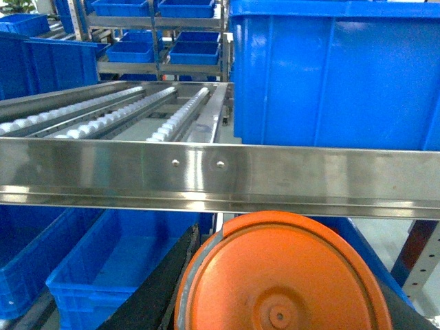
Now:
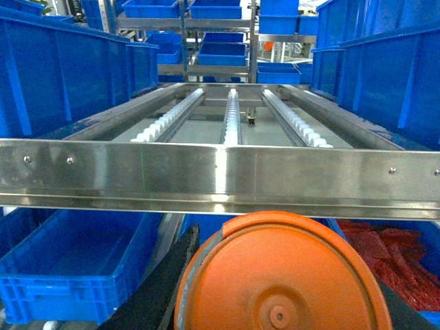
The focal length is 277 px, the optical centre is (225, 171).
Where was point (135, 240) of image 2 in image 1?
[45, 235]
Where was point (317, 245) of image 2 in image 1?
on the gripper
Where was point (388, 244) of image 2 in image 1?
hidden
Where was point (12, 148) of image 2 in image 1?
out of view
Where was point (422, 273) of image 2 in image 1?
hidden
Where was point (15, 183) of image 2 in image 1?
out of view
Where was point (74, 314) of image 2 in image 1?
out of view
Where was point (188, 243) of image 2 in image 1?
on the gripper
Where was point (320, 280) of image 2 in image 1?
on the gripper
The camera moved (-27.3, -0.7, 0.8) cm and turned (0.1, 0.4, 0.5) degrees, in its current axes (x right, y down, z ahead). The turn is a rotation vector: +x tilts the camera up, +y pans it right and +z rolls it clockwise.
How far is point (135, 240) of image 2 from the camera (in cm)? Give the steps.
Same point in image 1: (45, 235)
Lens distortion: small
Corrected for the turn = (45, 235) rotated by (-0.1, -0.4, -0.5) degrees = (43, 237)
Shift in x = 43 − 135 = -92 px
Pixels from centre = 43 − 225 = -182 px
Depth = (focal length × move right − pixels from centre × move ahead) ÷ shift = (277 × (-27.3) − (-182) × 0.8) ÷ (-92) = (-7562.1 − (-145.6)) ÷ (-92) = -7416.5 ÷ (-92) = 80.6 cm
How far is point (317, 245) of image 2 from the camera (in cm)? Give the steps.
Same point in image 1: it moves with the camera, so can't triangulate
Depth ≈ 7.0 cm
